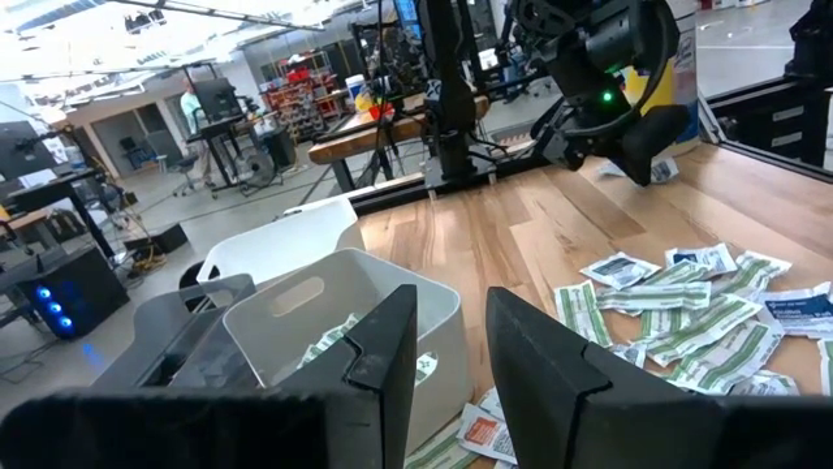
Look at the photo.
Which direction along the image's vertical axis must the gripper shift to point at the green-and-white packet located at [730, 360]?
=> down
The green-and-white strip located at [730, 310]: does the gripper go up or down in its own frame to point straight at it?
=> down
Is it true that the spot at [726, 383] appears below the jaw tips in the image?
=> yes
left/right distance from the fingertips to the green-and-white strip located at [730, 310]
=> 21cm to the right
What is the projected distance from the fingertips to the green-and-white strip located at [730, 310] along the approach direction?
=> 16cm
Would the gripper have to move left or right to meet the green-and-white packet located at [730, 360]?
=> right
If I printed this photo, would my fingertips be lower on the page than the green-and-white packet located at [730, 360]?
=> no
